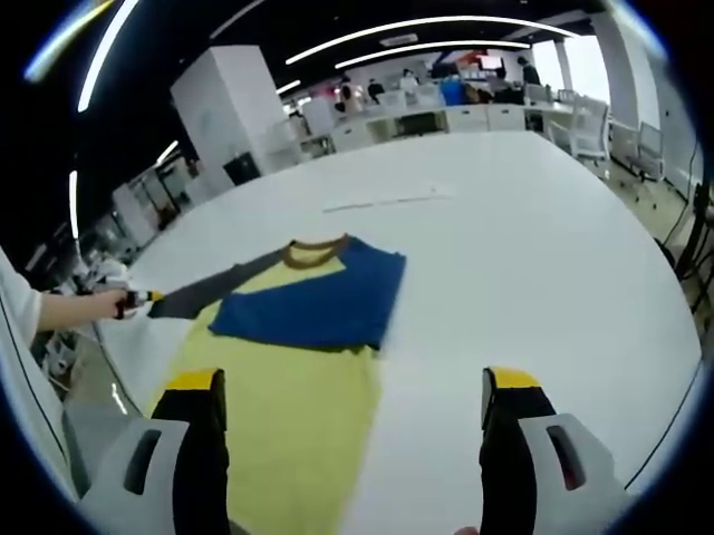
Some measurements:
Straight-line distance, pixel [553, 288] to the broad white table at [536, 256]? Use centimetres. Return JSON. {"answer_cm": 5.9}
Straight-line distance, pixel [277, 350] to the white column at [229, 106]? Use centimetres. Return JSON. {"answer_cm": 308.8}
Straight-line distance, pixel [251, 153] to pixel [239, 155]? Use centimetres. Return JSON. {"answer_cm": 19.6}
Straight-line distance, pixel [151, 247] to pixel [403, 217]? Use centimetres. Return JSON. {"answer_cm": 171.1}
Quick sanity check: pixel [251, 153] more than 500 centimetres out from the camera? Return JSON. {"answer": false}
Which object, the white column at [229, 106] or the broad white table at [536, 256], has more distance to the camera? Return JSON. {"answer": "white column"}
